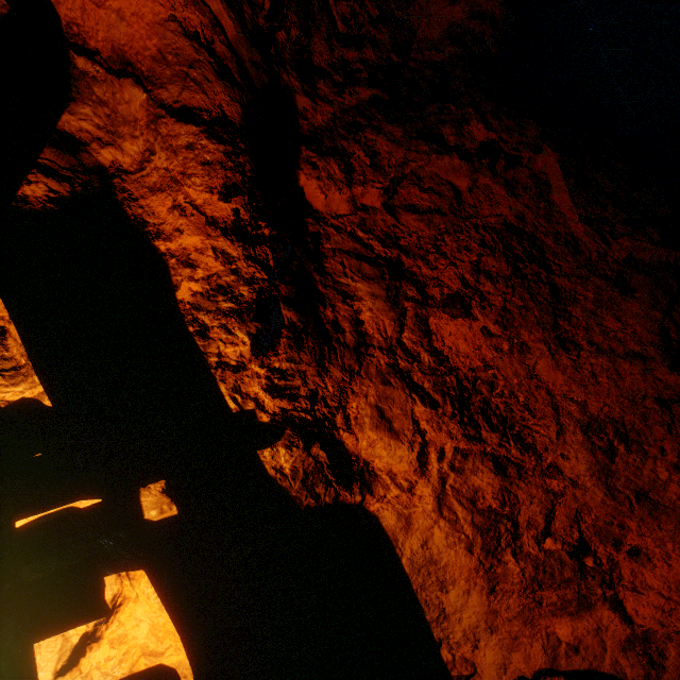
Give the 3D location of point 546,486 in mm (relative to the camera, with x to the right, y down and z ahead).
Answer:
(1254, 886, 2062)

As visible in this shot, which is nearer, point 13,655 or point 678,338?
point 13,655

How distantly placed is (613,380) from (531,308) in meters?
0.65

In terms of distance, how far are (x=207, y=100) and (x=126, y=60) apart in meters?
0.43

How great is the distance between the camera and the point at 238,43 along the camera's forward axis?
6.24 feet

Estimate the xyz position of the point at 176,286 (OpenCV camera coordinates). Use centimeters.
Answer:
(-94, -31, 195)

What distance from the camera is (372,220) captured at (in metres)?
2.27

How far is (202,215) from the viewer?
6.30 feet

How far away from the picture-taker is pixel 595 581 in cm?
193

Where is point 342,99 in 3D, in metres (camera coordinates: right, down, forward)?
(0.02, -1.65, 2.33)

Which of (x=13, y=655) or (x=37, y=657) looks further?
(x=37, y=657)

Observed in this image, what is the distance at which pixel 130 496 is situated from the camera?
1554 millimetres

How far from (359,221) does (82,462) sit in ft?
6.92

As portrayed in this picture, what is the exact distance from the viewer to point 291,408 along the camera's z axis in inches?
76.4

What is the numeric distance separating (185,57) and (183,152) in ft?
1.45

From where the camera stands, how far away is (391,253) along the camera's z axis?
7.38ft

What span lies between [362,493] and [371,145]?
2.32 metres

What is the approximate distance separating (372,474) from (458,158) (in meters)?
2.16

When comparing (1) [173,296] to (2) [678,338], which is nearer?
(1) [173,296]

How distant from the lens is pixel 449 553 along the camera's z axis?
2064mm

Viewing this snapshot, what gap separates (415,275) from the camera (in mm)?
2230
